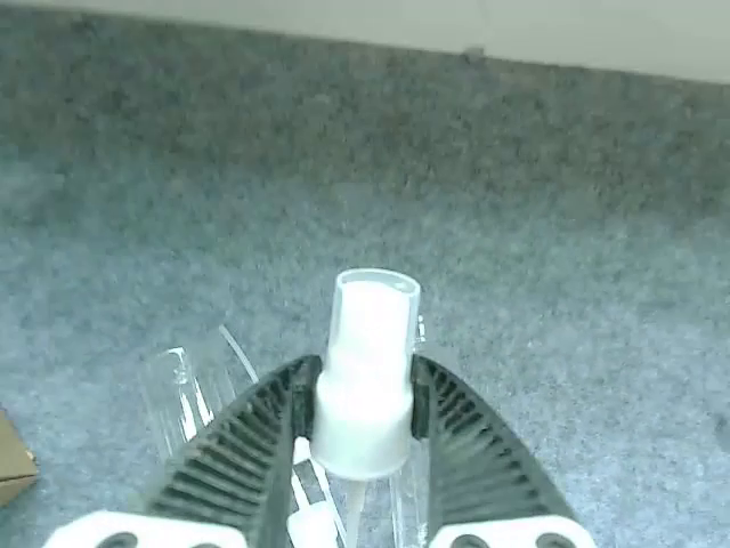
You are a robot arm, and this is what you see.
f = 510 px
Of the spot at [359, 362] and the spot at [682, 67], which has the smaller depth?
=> I'd say the spot at [359, 362].
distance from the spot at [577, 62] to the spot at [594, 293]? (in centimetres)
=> Approximately 15.0cm.
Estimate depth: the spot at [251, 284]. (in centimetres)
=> Depth: 29.8cm.
